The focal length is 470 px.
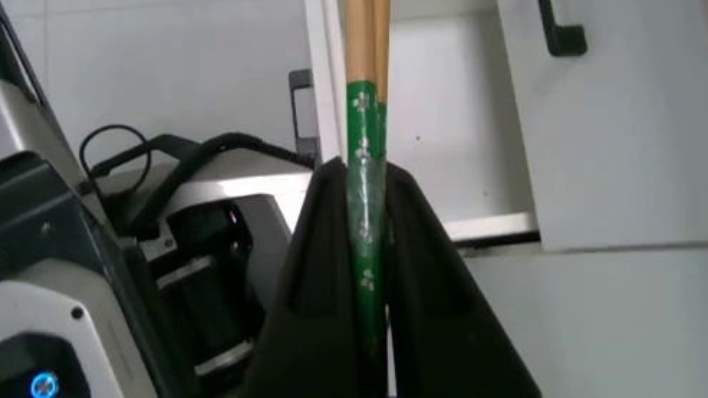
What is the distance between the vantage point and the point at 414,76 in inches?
24.68

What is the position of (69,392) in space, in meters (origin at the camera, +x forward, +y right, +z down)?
(0.269, -0.169, 0.115)

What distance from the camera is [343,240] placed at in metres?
0.101

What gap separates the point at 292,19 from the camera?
998mm

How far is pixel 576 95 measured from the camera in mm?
353

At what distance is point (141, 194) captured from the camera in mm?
692

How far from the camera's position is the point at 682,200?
26.8cm

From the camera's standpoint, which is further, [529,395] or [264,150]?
[264,150]

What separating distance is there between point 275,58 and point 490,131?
1.804 ft

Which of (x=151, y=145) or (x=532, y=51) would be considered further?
(x=151, y=145)

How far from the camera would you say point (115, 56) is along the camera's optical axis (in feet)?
3.245

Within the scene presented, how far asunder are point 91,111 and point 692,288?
1.066 m

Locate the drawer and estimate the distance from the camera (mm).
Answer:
(448, 101), 626 mm

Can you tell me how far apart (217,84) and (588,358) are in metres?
0.858

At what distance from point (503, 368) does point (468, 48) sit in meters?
0.618

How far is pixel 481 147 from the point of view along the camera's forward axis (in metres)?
0.621

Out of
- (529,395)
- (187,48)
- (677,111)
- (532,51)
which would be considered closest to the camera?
(529,395)

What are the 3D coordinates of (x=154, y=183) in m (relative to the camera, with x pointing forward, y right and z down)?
(0.698, -0.306, -0.024)
